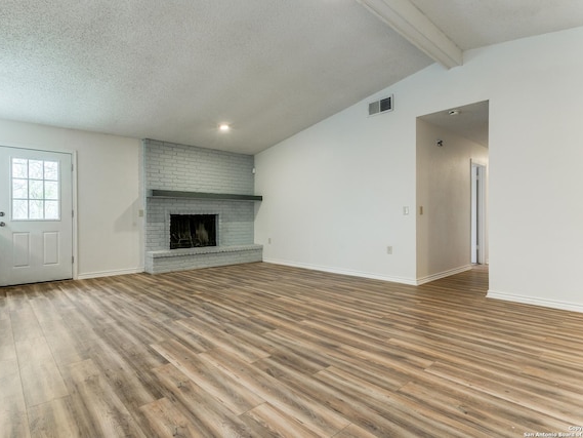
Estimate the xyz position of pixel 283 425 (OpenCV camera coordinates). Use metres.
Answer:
(-0.04, 0.97, 1.52)

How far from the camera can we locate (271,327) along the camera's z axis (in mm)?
2881

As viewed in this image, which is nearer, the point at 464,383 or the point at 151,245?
the point at 464,383

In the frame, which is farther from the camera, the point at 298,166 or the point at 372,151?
the point at 298,166

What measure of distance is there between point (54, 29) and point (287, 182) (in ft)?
14.3

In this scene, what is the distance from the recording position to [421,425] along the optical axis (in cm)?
152

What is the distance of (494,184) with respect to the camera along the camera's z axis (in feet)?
13.0

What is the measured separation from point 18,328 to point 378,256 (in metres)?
4.41

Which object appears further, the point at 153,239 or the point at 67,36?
the point at 153,239

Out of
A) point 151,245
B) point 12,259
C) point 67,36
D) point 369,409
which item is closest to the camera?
point 369,409

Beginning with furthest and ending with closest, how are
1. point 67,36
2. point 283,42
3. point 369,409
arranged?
point 283,42, point 67,36, point 369,409

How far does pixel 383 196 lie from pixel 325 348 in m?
3.10

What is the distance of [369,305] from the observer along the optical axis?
3.60 metres

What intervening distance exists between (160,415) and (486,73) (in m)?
4.69

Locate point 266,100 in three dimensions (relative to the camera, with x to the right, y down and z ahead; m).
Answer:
(-0.37, -1.79, 4.88)

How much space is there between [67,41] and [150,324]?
2811mm

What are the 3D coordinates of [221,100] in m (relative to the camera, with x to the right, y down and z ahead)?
(-1.01, -1.72, 4.68)

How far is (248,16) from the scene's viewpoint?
3.17 m

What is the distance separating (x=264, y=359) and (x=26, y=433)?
1288mm

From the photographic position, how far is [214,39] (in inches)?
133

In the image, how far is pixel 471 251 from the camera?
21.8 feet

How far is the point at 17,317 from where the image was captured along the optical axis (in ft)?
10.4

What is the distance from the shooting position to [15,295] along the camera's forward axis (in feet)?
13.3
